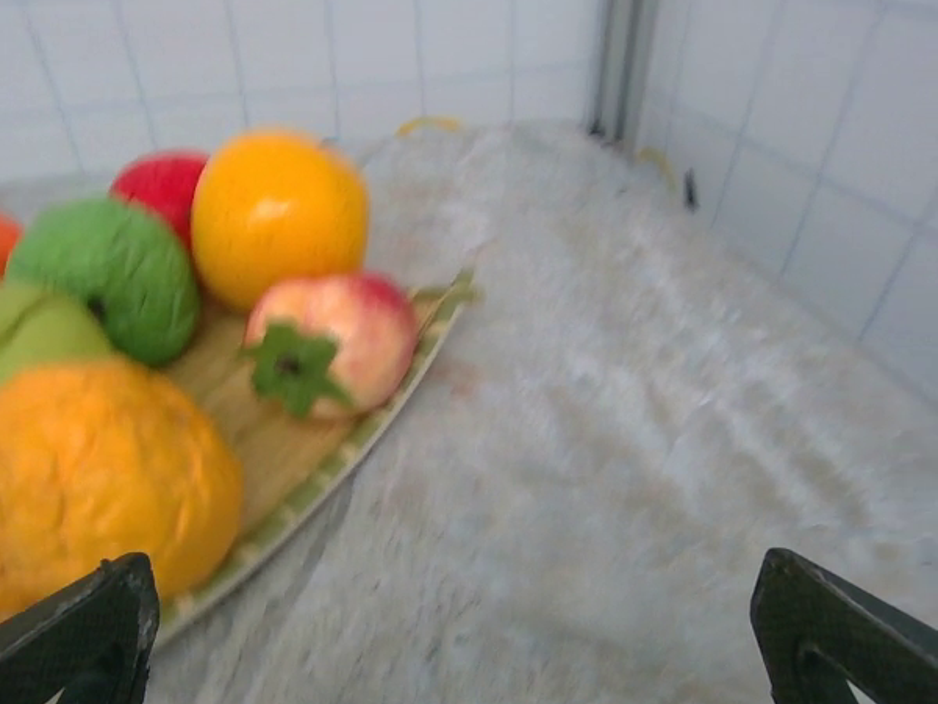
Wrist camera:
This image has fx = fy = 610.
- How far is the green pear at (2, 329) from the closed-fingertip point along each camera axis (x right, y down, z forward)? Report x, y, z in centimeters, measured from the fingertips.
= (-13.1, -4.4, 8.1)
